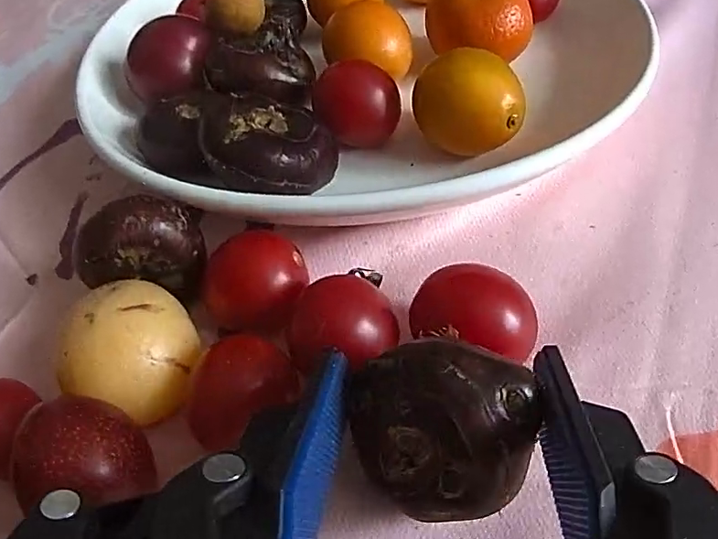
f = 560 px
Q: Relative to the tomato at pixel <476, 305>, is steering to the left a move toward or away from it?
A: Away from.
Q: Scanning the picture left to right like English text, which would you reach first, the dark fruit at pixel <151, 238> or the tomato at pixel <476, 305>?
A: The dark fruit.
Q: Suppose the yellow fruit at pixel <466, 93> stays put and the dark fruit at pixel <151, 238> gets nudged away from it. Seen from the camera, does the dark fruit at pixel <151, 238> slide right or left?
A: Left.
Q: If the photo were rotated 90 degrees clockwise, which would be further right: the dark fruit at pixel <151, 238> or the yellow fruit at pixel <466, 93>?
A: The yellow fruit.
